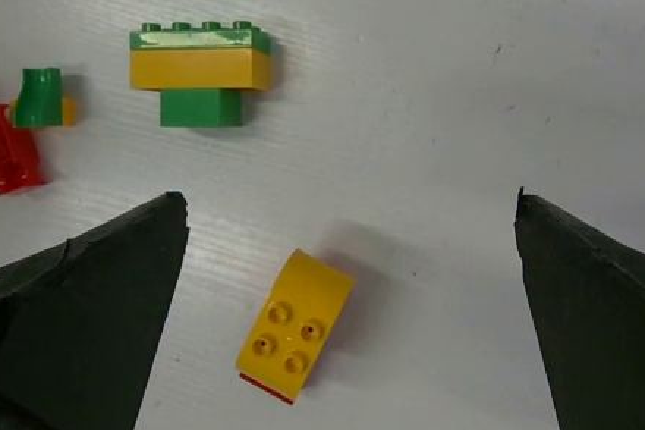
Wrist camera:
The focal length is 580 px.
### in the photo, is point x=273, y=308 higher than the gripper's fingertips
No

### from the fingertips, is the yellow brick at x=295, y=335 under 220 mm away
Yes

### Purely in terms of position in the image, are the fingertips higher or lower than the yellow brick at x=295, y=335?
Higher

